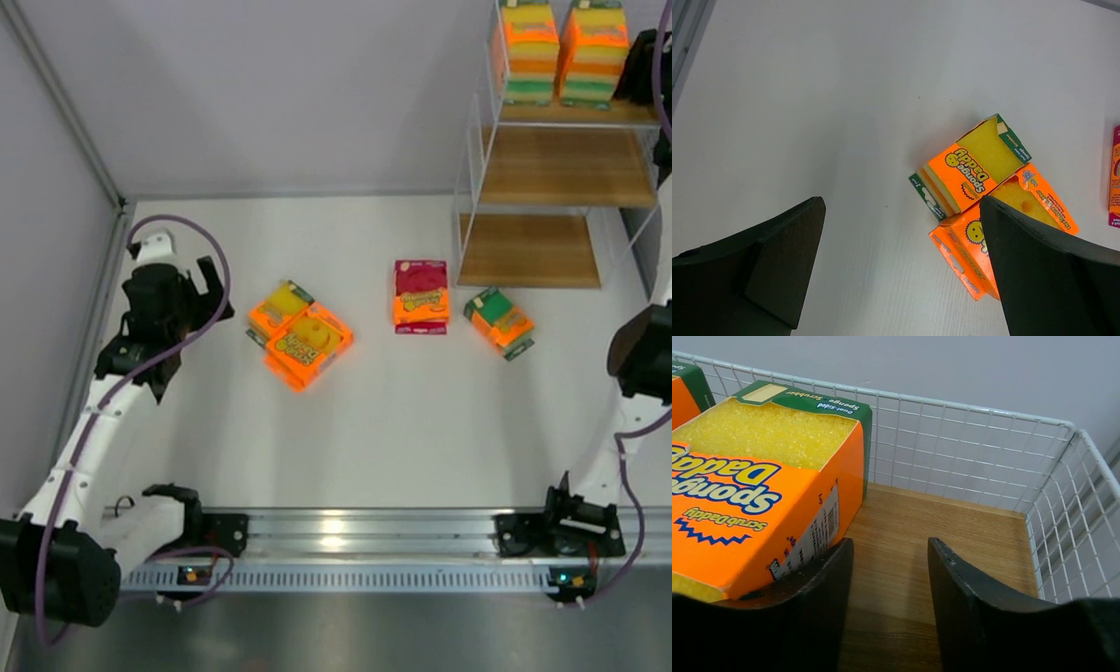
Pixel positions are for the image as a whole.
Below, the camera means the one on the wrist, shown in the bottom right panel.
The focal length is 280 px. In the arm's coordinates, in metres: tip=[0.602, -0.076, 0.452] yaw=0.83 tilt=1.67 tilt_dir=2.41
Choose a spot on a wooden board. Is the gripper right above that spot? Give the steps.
Wooden board: pixel (959, 539)
Going straight down, the gripper lands at: (886, 561)
Gap right in the image ≈ 0.046 m
Gap up in the image ≈ 0.019 m
Image right, in the arm's axes = (cos(yaw), sin(yaw)) = (cos(0.83), sin(0.83)) = (0.675, 0.738)
Image up, in the arm's axes = (-sin(yaw), cos(yaw)) = (-0.738, 0.675)
Move = gap right × image right + gap up × image up = 0.046 × (0.675, 0.738) + 0.019 × (-0.738, 0.675) = (0.017, 0.047) m
New position = tip + move = (0.602, -0.076) + (0.017, 0.047) = (0.619, -0.029) m
Distance to move = √(0.017² + 0.047²) = 0.050 m
Lined up (within 0.02 m)? 0.050 ≥ 0.02, so no
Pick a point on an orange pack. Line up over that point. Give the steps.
Orange pack: pixel (756, 501)
Going straight down, the gripper lands at: (886, 561)
Gap right in the image ≈ -0.049 m
Gap up in the image ≈ -0.027 m (measured parallel to the ground, though from here the point appears above the landing spot)
Image right, in the arm's axes = (cos(yaw), sin(yaw)) = (cos(0.83), sin(0.83)) = (0.675, 0.738)
Image up, in the arm's axes = (-sin(yaw), cos(yaw)) = (-0.738, 0.675)
Move = gap right × image right + gap up × image up = -0.049 × (0.675, 0.738) + (-0.027) × (-0.738, 0.675) = (-0.013, -0.054) m
New position = tip + move = (0.602, -0.076) + (-0.013, -0.054) = (0.589, -0.130) m
Distance to move = √((-0.013)² + (-0.054)²) = 0.056 m
Already lined up (within 0.02 m)? 0.056 ≥ 0.02, so no
